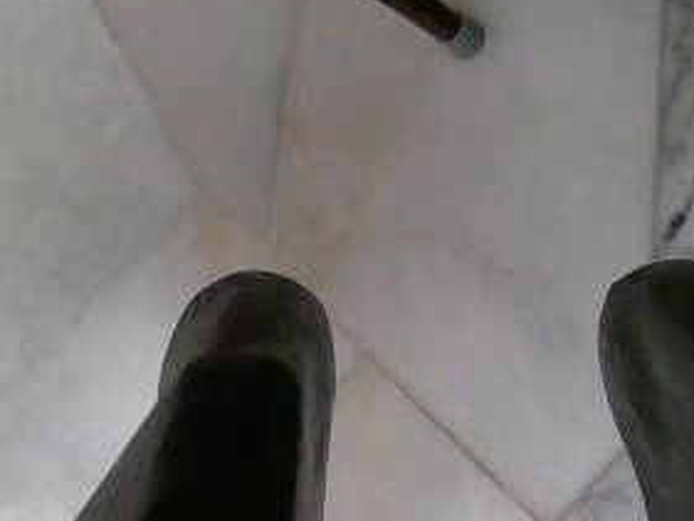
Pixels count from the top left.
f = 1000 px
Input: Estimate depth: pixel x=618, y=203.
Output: about 67.3 cm
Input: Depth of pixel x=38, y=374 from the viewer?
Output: about 62.9 cm
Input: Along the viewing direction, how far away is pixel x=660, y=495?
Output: about 9.0 cm
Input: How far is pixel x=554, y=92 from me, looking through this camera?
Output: about 67.6 cm
